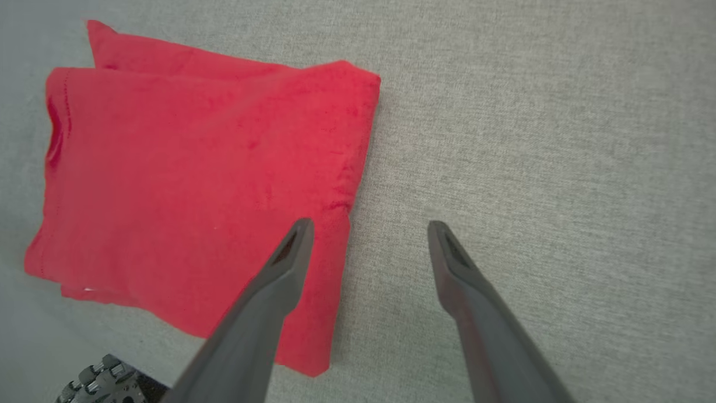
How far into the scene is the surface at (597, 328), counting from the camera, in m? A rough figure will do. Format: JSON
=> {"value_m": 0.13}
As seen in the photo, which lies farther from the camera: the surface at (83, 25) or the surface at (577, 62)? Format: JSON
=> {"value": "surface at (83, 25)"}
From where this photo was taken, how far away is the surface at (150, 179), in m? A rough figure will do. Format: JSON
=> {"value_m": 0.16}
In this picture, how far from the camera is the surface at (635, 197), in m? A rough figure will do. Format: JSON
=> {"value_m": 0.13}
